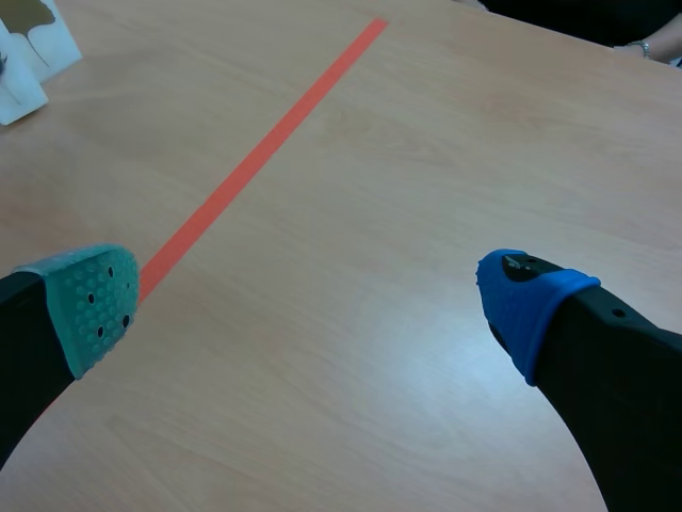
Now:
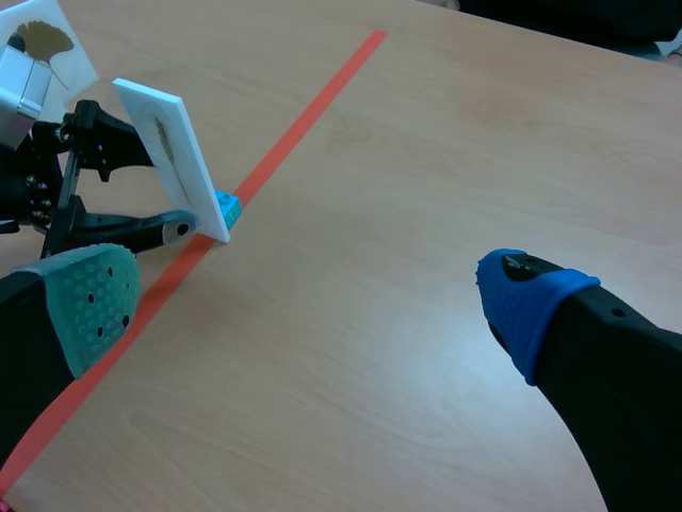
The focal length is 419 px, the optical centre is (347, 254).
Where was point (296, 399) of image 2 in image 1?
[285, 403]
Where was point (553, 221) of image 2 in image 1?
[557, 221]
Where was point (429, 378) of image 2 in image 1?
[427, 383]
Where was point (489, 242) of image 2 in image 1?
[488, 241]
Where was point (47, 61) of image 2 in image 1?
[25, 34]
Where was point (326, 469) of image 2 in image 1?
[316, 480]
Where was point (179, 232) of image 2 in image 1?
moved
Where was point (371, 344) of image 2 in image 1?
[366, 345]
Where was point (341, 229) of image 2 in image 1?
[336, 224]
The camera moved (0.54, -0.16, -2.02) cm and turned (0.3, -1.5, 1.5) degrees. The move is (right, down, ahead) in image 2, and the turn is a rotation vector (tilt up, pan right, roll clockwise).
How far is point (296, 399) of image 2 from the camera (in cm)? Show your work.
In image 1: (285, 403)
Lens distortion: small
With the camera's turn undone = (285, 403) rotated by (-0.3, 1.5, -1.5) degrees = (300, 406)
Parallax in y = 406 − 399 = 7 px, too small to triangulate
Estimated depth ≈ 30.9 cm
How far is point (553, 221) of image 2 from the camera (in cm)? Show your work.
In image 1: (557, 221)
Lens distortion: small
With the camera's turn undone = (557, 221) rotated by (-0.3, 1.5, -1.5) degrees = (570, 217)
Parallax in x = 570 − 553 = 17 px
Pixels from centre = 570 − 347 = 223 px
Depth = (focal length × move right − pixels from centre × move ahead) / parallax = (419 × 0.54 − 223 × (-2.02)) / 17 = (226.26 − (-450.46)) / 17 = 676.72 / 17 = 39.8 cm
